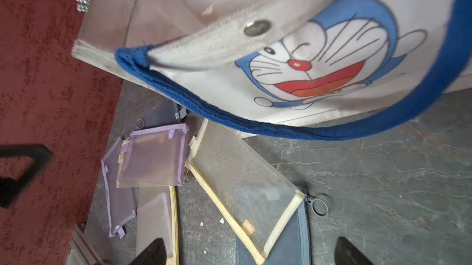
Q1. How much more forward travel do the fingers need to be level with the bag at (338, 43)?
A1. Around 3.1 in to go.

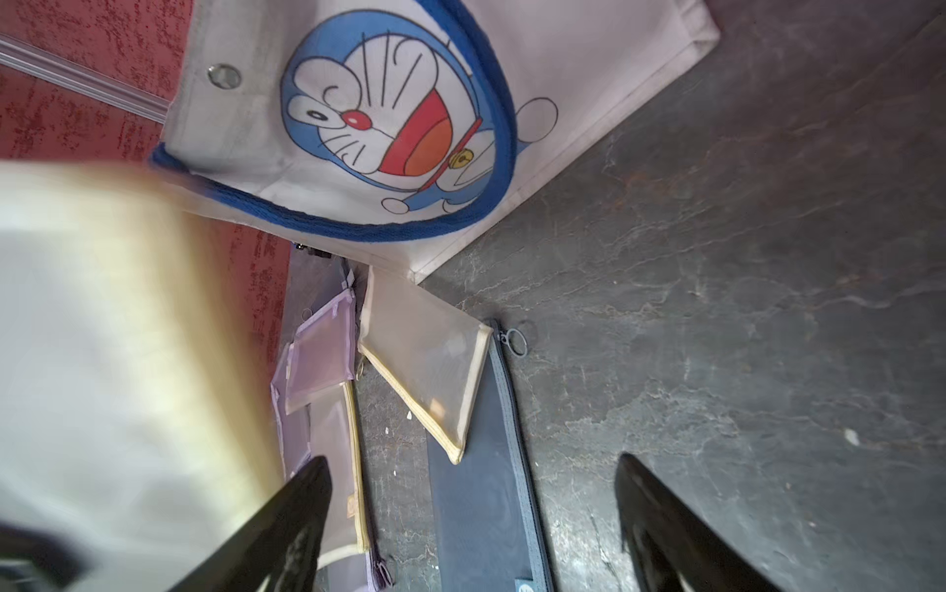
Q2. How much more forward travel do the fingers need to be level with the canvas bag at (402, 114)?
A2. Around 6.1 in to go.

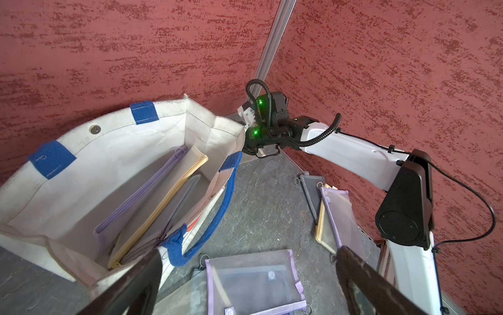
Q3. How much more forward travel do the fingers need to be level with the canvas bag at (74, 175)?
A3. Around 6.1 in to go.

